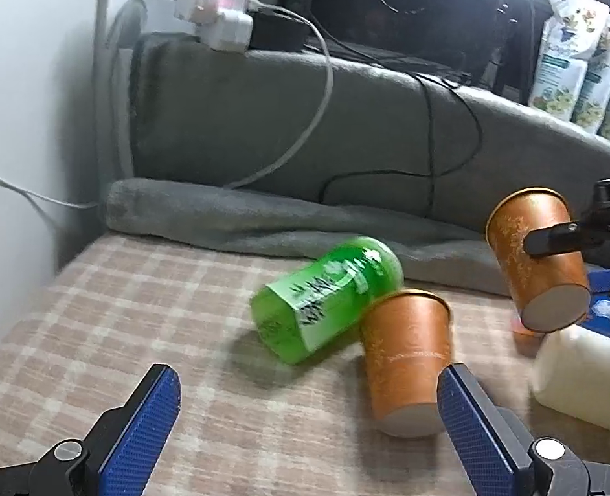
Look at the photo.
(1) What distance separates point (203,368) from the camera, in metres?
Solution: 0.269 m.
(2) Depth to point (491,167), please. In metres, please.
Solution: 0.389 m.
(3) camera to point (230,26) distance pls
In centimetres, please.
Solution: 33.9 cm.
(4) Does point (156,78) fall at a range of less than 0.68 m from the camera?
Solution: Yep.
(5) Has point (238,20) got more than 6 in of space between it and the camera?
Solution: Yep.
